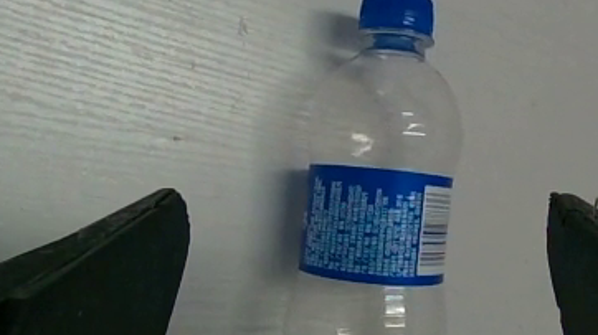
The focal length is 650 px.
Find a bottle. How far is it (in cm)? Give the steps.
Pixel: (364, 319)
Endpoints: (308, 190), (449, 205)
Size in the image = √((449 - 308)² + (205 - 190)²) = 142 px
Physical size ≈ 5.3 cm
Depth = focal length · physical size / size in the image = 650 · 5.3 / 142 = 24.3 cm
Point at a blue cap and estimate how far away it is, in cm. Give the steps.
Pixel: (390, 9)
Endpoints: (360, 6), (434, 15)
Size in the image = √((434 - 360)² + (15 - 6)²) = 75 px
Physical size ≈ 2.9 cm
Depth = focal length · physical size / size in the image = 650 · 2.9 / 75 = 25.1 cm
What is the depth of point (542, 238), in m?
0.354
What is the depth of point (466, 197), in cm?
32.4
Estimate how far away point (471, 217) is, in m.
0.326
